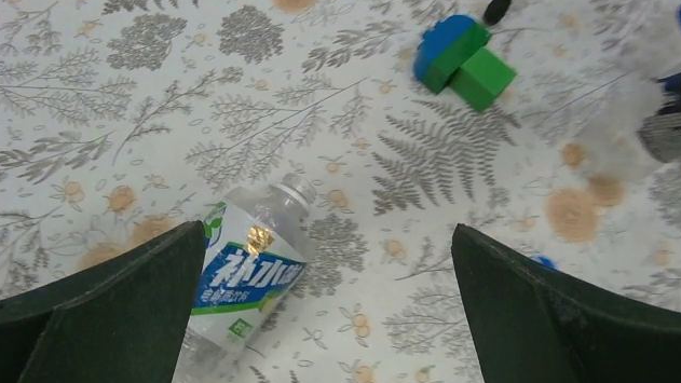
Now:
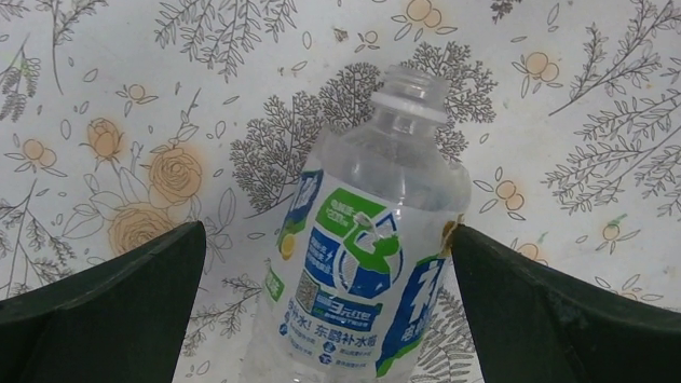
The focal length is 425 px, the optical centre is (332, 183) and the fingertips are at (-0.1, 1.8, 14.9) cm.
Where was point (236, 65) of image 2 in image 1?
[223, 187]
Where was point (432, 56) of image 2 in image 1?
[335, 222]
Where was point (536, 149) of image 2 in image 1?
[383, 299]
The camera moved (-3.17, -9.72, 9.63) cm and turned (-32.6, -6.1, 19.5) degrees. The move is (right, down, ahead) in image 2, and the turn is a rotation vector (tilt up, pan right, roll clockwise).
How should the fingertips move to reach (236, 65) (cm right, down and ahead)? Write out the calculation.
In image 1: (223, 187)
Lens distortion: small
Without the rotation = (223, 187) rotated by (32.6, 6.1, -19.5) degrees = (221, -38)
Parallax in y = -38 - 65 = -103 px
Pixels from centre = -38 - 183 = -221 px
Depth = (focal length × move down - pixels from centre × move ahead) / parallax = (425 × (-9.72) - (-221) × 9.63) / (-103) = (-4131 - (-2128.23)) / (-103) = -2002.77 / (-103) = 19.4 cm
Right of the camera = (x - centre x) × depth / focal length = (236 - 332) × 19.4 / 425 = -4.4 cm
Down from the camera = (y - centre y) × depth / focal length = (65 - 183) × 19.4 / 425 = -5.4 cm
Offset = (right, down, depth) - fingertips = (-4.4, -5.4, 19.4) - (-0.1, 1.8, 14.9) = (-4.3, -7.2, 4.5) cm
Would the fingertips close on that exact spot? no
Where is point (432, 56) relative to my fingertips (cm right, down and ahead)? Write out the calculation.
In image 1: (335, 222)
Lens distortion: small
Without the rotation = (335, 222) rotated by (32.6, 6.1, -19.5) degrees = (353, -45)
Parallax in y = -45 - 56 = -101 px
Pixels from centre = -45 - 183 = -228 px
Depth = (focal length × move down - pixels from centre × move ahead) / parallax = (425 × (-9.72) - (-228) × 9.63) / (-101) = (-4131 - (-2195.64)) / (-101) = -1935.36 / (-101) = 19.2 cm
Right of the camera = (x - centre x) × depth / focal length = (432 - 332) × 19.2 / 425 = 4.5 cm
Down from the camera = (y - centre y) × depth / focal length = (56 - 183) × 19.2 / 425 = -5.7 cm
Offset = (right, down, depth) - fingertips = (4.5, -5.7, 19.2) - (-0.1, 1.8, 14.9) = (4.6, -7.5, 4.3) cm
Would the fingertips close on that exact spot? no
